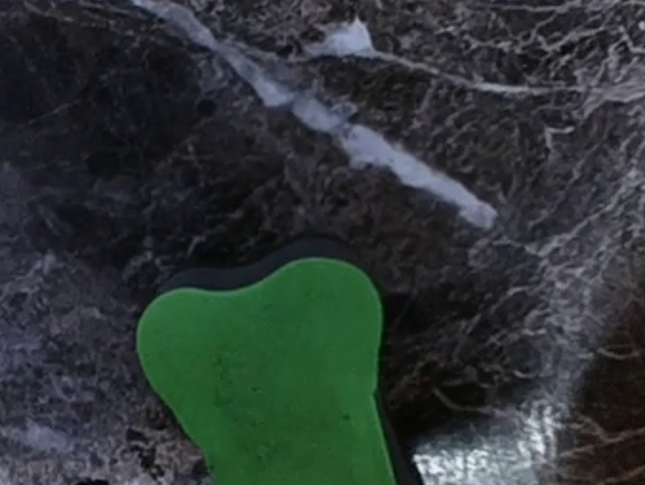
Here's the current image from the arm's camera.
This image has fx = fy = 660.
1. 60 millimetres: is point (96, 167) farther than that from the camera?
Yes.
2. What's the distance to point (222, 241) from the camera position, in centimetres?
~11.8 centimetres.
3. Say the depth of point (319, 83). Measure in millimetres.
~113 millimetres.
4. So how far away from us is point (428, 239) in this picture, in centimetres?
~11.8 centimetres.
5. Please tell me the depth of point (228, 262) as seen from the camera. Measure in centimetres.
~11.8 centimetres.
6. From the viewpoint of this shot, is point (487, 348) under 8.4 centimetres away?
No.
